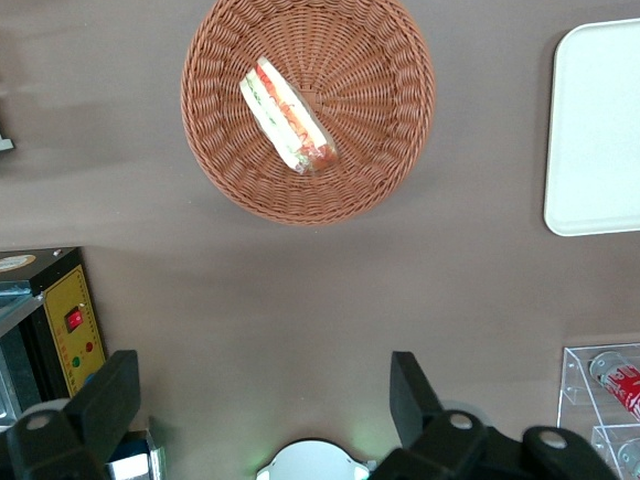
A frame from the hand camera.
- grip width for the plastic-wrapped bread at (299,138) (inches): 2.1
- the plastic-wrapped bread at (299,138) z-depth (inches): 17.4
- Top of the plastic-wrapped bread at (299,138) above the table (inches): 5.1
